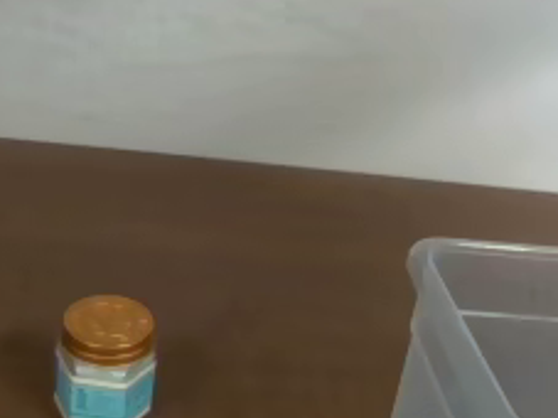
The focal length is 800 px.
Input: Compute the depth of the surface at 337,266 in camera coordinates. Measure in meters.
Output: 0.516m.
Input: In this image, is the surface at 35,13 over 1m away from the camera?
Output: No.
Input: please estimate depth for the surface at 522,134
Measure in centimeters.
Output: 66.6cm.
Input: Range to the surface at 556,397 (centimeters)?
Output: 37.9cm.
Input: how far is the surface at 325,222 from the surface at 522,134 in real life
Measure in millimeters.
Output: 201mm.
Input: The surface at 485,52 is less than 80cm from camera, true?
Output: Yes.
